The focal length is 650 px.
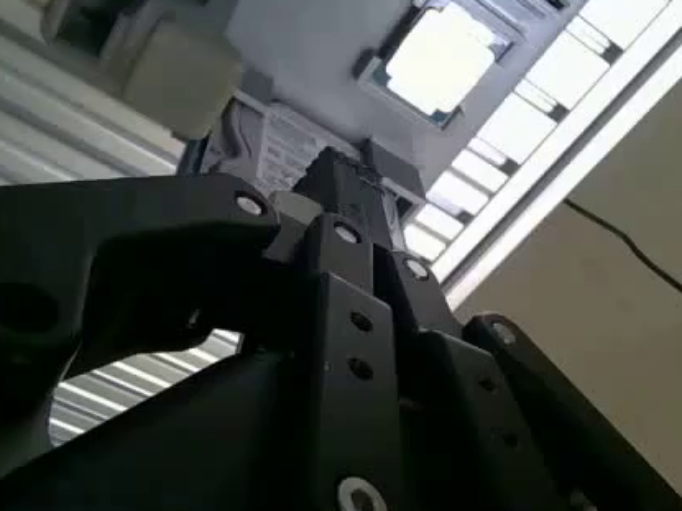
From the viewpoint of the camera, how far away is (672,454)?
1729mm

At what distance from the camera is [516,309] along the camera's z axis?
147.4 centimetres

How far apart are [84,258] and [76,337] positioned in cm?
1.3

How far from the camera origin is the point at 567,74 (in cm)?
33.5

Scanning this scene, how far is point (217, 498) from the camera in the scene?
0.069m

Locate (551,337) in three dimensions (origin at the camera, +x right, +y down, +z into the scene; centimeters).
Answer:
(48.1, 18.7, 152.4)

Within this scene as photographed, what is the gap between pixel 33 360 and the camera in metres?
0.067

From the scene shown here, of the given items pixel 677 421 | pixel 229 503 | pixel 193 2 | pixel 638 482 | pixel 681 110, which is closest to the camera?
pixel 229 503

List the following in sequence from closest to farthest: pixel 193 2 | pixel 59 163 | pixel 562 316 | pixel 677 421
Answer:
1. pixel 193 2
2. pixel 59 163
3. pixel 562 316
4. pixel 677 421

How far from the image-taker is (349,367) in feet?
0.280

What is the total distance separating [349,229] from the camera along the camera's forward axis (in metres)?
0.125

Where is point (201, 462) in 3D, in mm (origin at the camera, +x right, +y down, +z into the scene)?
(-15, 22, 71)

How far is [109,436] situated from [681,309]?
159.0cm

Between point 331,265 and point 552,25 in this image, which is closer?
point 331,265

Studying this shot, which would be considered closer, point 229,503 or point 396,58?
point 229,503

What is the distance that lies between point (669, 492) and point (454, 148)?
26.8cm

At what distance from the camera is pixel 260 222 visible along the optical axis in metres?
0.111

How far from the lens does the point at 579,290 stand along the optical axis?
1.442 metres

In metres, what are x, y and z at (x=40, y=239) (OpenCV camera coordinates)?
(-0.038, -0.002, 0.080)

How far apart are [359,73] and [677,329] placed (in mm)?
1410

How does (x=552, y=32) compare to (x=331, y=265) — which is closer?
(x=331, y=265)

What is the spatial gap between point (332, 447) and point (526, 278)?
140.6cm
